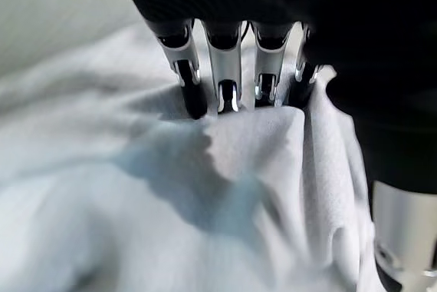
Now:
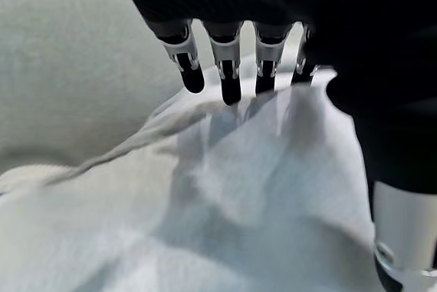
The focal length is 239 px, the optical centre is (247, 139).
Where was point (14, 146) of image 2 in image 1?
out of view
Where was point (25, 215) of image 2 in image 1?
out of view
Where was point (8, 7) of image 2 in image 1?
out of view
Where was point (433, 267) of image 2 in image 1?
on the gripper
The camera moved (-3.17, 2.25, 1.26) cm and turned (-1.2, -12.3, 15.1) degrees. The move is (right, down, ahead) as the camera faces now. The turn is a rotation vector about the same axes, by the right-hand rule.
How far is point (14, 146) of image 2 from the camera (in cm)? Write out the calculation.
Match in image 1: out of view, so can't triangulate
Depth ~ 19.0 cm
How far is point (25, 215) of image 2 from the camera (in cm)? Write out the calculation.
Match in image 1: out of view, so can't triangulate
Depth ~ 12.3 cm
